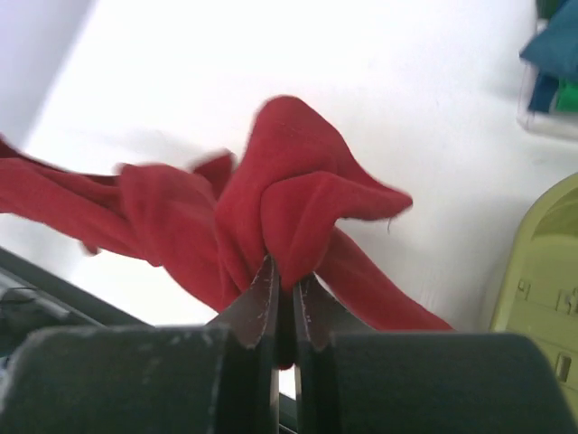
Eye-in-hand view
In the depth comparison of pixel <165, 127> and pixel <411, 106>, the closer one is pixel <411, 106>.
